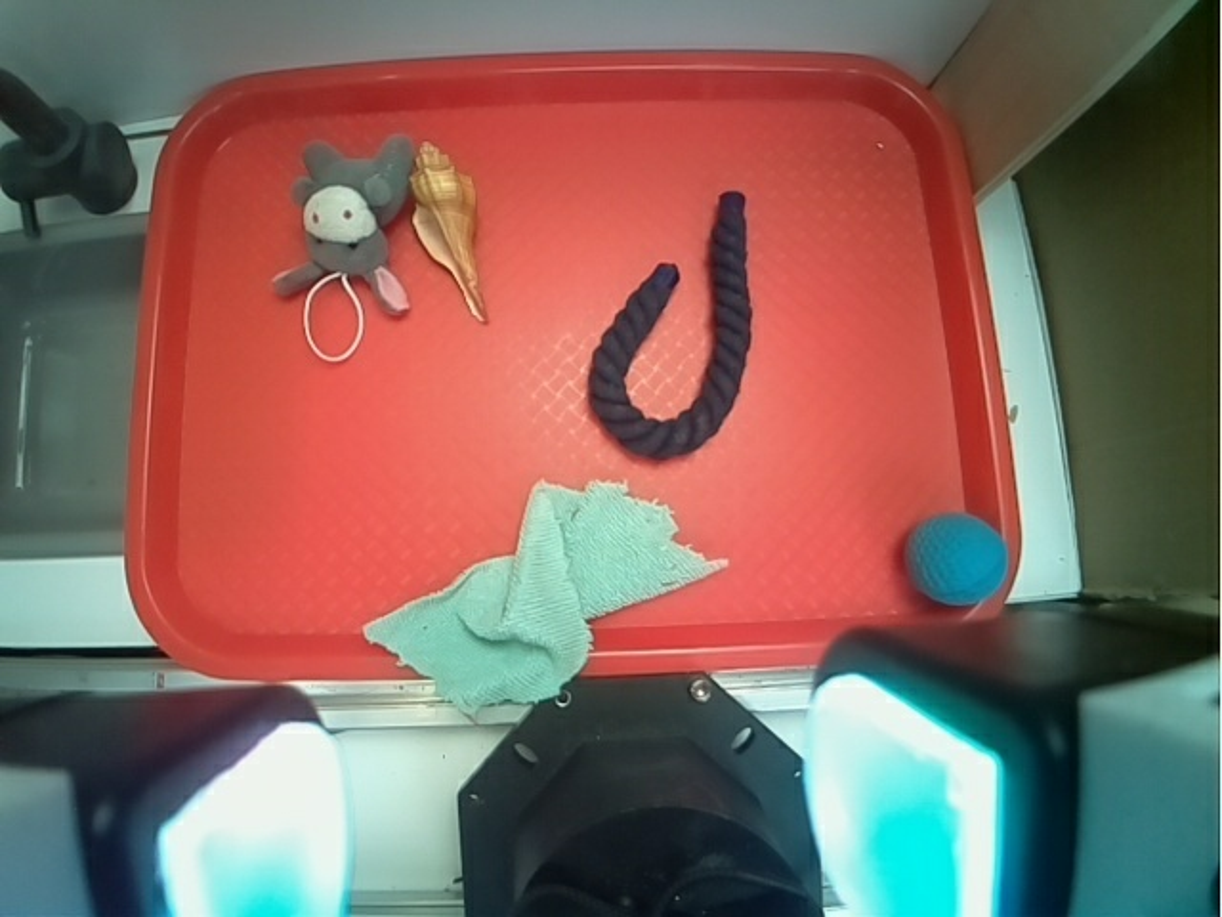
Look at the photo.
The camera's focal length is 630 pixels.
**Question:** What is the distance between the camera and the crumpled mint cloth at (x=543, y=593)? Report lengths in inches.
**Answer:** about 10.6 inches

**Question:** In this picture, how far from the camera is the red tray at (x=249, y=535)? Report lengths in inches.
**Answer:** about 11.4 inches

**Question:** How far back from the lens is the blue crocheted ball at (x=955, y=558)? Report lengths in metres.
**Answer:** about 0.267 metres

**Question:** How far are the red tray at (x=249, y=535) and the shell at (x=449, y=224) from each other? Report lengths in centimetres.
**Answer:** about 17.1 centimetres

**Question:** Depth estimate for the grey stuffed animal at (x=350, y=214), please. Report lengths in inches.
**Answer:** about 10.7 inches

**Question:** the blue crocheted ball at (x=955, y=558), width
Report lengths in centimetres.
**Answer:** about 4.3 centimetres

